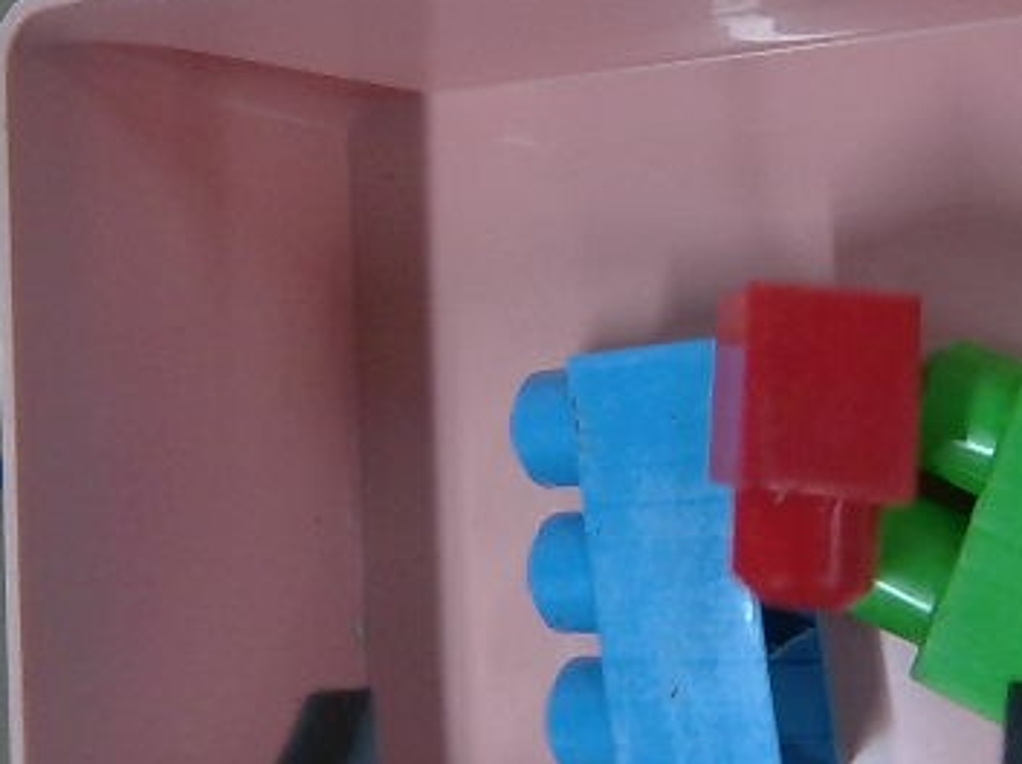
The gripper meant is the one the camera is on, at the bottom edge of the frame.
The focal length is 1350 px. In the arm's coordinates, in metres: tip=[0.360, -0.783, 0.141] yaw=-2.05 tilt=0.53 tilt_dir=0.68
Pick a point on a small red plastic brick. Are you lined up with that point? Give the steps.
Small red plastic brick: at (814, 360)
Where the gripper would land: (909, 611)
Error right in the image ≈ -0.006 m
Error up in the image ≈ 0.046 m
Image right, in the arm's axes = (cos(yaw), sin(yaw)) = (cos(-2.05), sin(-2.05)) = (-0.461, -0.887)
Image up, in the arm's axes = (-sin(yaw), cos(yaw)) = (0.887, -0.461)
Move = error right * image right + error up * image up = -0.006 * (-0.461, -0.887) + 0.046 * (0.887, -0.461) = (0.044, -0.016) m
Target = tip + move = (0.360, -0.783) + (0.044, -0.016) = (0.404, -0.799) m
Distance to move = sqrt(0.044^2 + (-0.016)^2) = 0.047 m
Lined up (within 0.02 m)? 0.047 >= 0.02, so no
